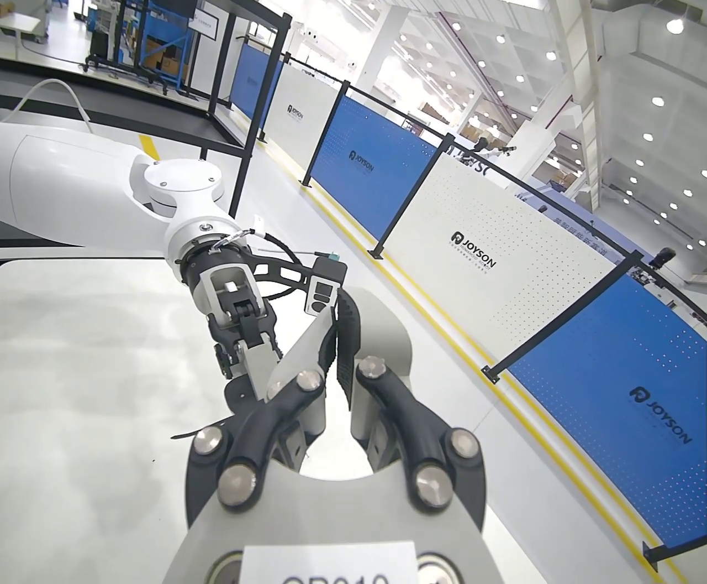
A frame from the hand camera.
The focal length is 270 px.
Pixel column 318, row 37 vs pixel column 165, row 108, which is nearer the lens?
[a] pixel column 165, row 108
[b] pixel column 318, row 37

a

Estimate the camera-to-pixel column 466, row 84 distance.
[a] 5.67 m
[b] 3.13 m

a

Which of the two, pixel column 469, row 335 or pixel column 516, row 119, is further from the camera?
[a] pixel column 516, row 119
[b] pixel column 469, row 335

a

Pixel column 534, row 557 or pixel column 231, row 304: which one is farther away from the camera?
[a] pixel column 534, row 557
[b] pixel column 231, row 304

a

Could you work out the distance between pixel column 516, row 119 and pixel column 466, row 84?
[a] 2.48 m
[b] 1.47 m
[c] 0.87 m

b

